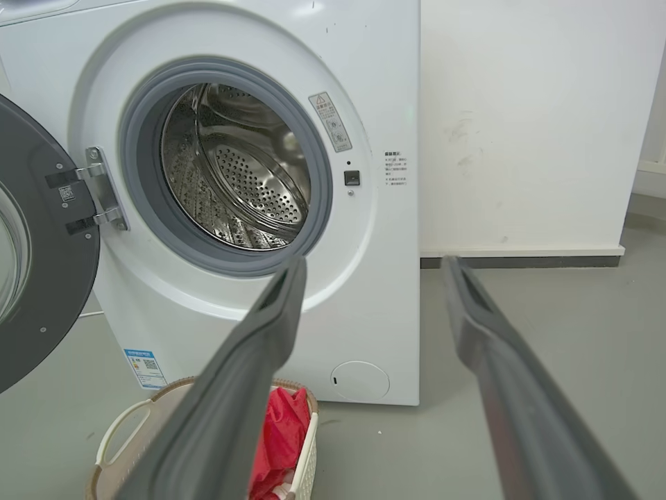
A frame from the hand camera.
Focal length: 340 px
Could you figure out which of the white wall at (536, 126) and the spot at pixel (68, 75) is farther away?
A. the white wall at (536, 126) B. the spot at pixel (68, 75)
A. the white wall at (536, 126)
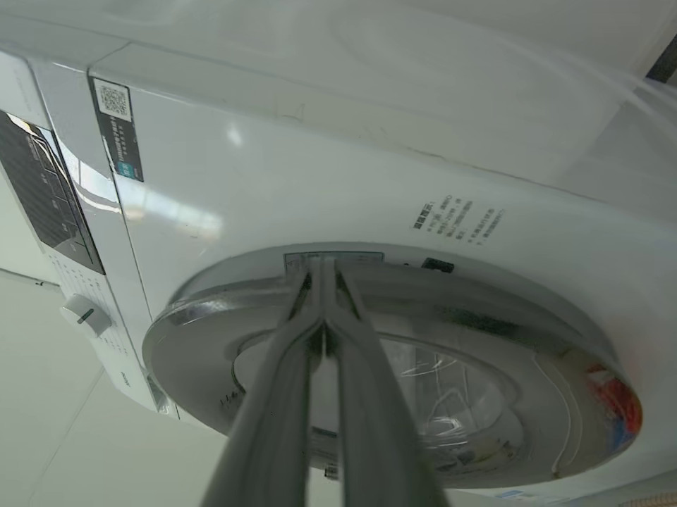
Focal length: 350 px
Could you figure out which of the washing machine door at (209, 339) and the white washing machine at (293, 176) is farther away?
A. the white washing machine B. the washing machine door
B. the washing machine door
